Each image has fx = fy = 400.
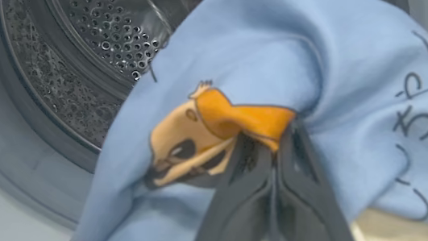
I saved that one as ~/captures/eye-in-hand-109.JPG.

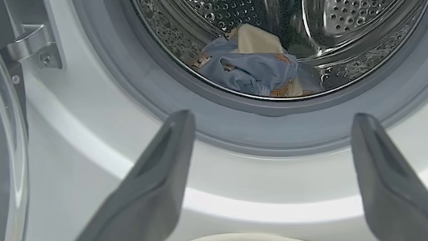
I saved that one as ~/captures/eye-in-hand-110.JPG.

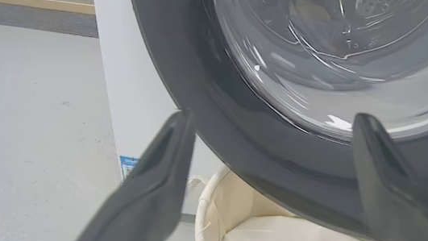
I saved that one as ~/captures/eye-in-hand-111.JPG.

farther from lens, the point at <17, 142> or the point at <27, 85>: the point at <27, 85>
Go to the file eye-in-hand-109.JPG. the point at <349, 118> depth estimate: 9 cm
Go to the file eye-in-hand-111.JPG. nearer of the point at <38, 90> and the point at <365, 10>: the point at <365, 10>
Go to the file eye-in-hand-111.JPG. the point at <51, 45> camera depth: 119 cm
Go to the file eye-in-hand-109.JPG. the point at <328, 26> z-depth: 9 cm
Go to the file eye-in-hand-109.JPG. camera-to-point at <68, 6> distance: 54 cm
